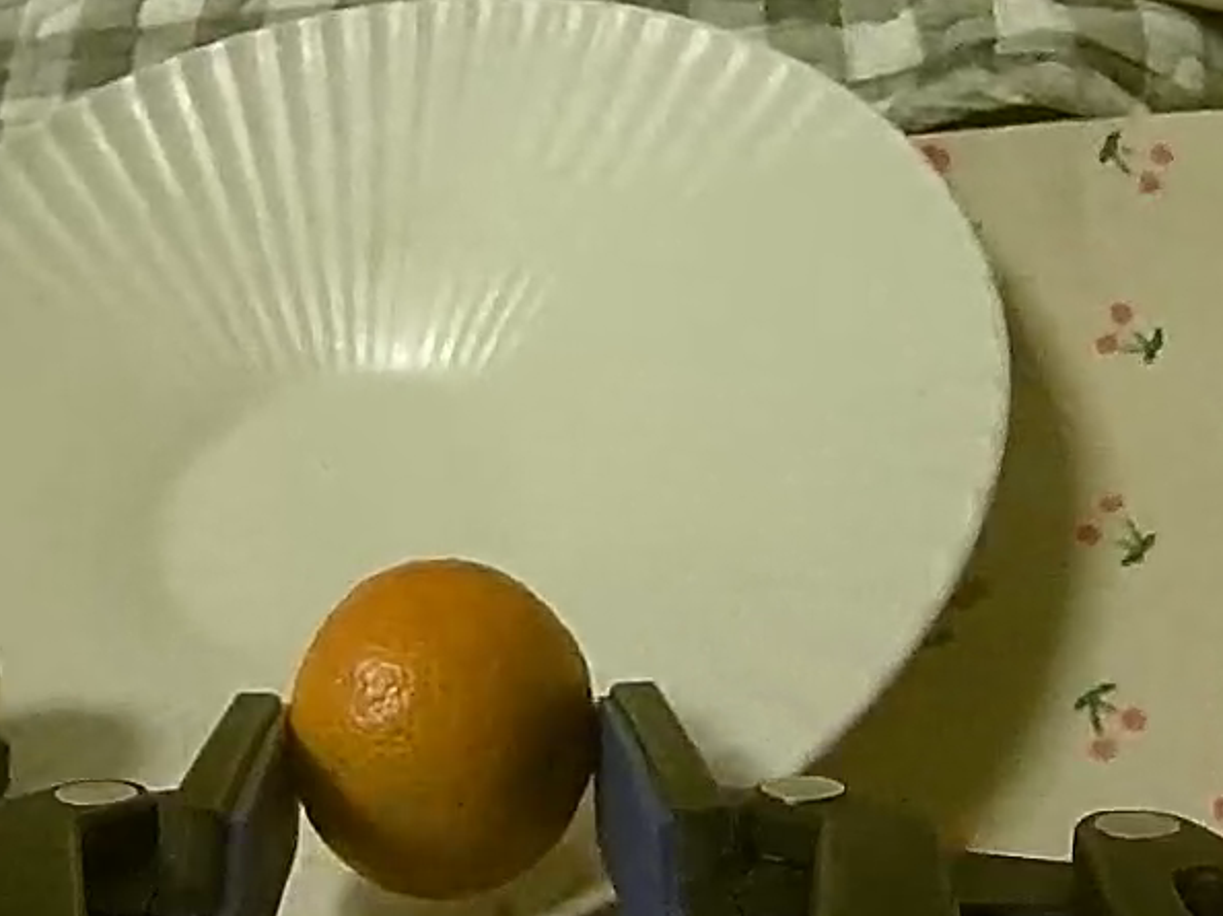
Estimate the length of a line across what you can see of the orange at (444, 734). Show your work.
Actual span ≈ 3.0 cm
Edge pixels: (416, 563), (471, 892)
Apparent span = √((471 − 416)² + (892 − 563)²) = 334 px
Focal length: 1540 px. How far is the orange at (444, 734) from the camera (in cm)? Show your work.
Distance = focal length × actual span / apparent span = 1540 × 3.0 / 334 = 13.8 cm
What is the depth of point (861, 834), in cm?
9.2
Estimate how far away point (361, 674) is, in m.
0.134
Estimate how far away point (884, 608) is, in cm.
18.2
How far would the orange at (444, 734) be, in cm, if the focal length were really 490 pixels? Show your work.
Distance = focal length × actual span / apparent span = 490 × 3.0 / 334 = 4.4 cm
